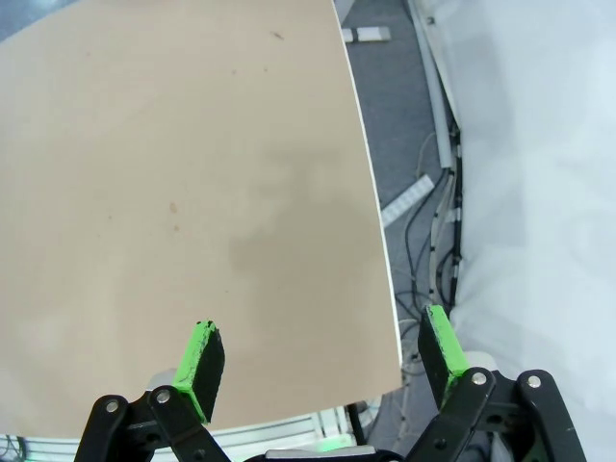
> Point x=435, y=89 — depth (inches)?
48.0 inches.
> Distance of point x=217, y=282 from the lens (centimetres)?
38.0 centimetres.
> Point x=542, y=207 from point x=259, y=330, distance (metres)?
0.884 metres.
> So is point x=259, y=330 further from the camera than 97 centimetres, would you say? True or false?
False.
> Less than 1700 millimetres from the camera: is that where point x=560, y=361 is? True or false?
True.
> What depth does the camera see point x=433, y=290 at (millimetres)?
1325 millimetres.
